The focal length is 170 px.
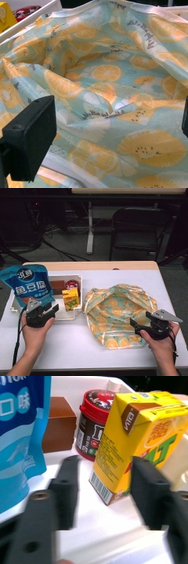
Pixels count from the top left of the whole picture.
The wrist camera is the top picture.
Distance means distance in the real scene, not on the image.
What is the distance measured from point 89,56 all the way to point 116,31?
80mm

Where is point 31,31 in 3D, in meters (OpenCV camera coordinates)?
(-0.087, -0.087, 0.240)

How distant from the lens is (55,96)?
171 millimetres

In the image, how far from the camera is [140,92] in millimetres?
230

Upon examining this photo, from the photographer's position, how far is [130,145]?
0.123 meters

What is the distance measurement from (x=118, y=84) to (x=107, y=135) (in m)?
0.137

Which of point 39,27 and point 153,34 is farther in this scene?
point 39,27

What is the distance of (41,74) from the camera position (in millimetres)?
183

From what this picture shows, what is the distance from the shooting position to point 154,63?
0.267 m

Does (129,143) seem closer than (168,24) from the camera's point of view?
Yes

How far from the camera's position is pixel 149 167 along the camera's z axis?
13.6 centimetres

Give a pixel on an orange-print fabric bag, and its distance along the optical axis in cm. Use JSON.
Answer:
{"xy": [126, 78], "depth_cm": 25.9}

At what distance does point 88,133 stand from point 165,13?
0.144 metres

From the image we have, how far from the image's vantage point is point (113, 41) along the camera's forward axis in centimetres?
25.4

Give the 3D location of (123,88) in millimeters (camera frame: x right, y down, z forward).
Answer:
(42, -7, 241)

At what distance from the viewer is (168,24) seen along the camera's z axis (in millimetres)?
166

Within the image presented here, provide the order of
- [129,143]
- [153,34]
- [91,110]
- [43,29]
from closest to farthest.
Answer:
[129,143], [91,110], [153,34], [43,29]

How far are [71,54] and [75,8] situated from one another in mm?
76
